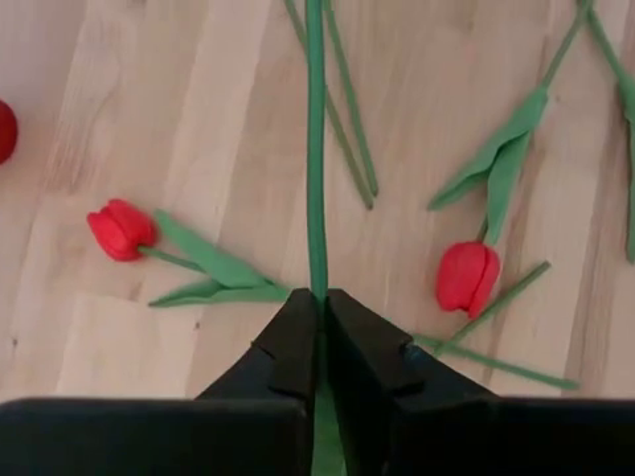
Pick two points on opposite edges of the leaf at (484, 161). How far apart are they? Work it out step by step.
Actual size ≈ 9.4 cm
Edge pixels: (443, 205), (547, 94)
Apparent size = √((547 - 443)² + (205 - 94)²) = 152 px
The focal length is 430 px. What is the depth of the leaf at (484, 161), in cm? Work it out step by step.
Distance from the camera = focal length × actual size / apparent size = 430 × 9.4 / 152 = 26.6 cm
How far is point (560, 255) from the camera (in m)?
0.27
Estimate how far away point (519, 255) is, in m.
0.27
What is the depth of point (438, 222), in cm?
28.1
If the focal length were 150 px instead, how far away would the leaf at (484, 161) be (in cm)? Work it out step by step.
Distance from the camera = focal length × actual size / apparent size = 150 × 9.4 / 152 = 9.3 cm
